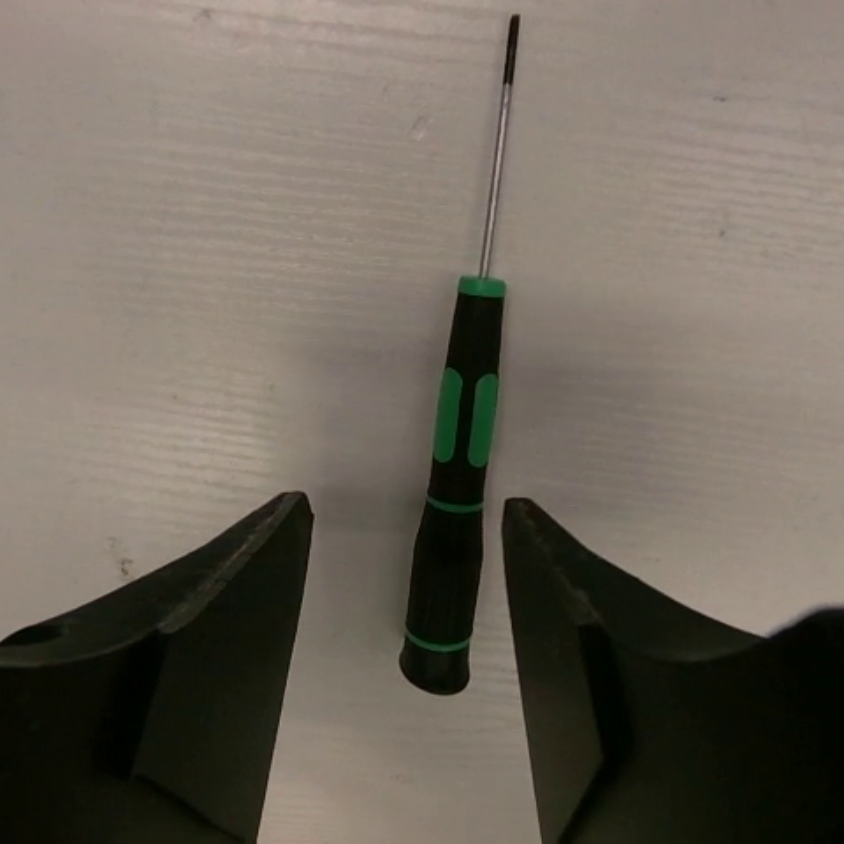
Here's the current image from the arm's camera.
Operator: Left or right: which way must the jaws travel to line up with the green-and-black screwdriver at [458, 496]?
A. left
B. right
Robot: B. right
